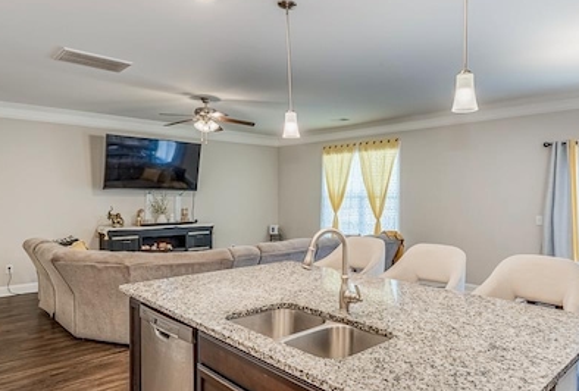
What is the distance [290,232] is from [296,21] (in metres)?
6.00

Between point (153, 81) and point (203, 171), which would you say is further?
point (203, 171)

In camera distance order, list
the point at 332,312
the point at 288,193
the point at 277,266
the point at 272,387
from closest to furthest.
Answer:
1. the point at 272,387
2. the point at 332,312
3. the point at 277,266
4. the point at 288,193

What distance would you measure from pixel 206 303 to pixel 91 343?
278 centimetres

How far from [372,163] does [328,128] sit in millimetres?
1217

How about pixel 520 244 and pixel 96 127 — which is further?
pixel 96 127

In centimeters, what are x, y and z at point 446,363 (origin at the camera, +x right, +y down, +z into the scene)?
(51, 55, 128)

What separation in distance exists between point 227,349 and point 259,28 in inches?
95.0

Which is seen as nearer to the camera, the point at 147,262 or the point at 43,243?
the point at 147,262

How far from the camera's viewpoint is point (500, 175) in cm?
530

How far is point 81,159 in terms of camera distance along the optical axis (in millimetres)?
6987

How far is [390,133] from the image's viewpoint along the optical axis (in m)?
6.81

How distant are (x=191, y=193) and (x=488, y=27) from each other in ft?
19.9

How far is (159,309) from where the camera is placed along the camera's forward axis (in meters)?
2.24

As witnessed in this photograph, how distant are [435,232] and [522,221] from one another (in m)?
1.33

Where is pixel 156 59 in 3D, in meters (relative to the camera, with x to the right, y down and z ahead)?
(-1.19, -1.25, 4.14)

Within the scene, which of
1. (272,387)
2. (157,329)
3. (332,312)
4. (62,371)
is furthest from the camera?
(62,371)

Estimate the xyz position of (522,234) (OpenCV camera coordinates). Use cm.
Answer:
(306, 51, 506)

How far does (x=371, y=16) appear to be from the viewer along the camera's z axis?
292 centimetres

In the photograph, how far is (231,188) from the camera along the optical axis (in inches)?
333

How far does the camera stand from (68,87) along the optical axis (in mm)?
5360

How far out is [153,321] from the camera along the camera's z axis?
2.32 meters

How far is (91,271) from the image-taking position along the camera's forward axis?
4183 millimetres
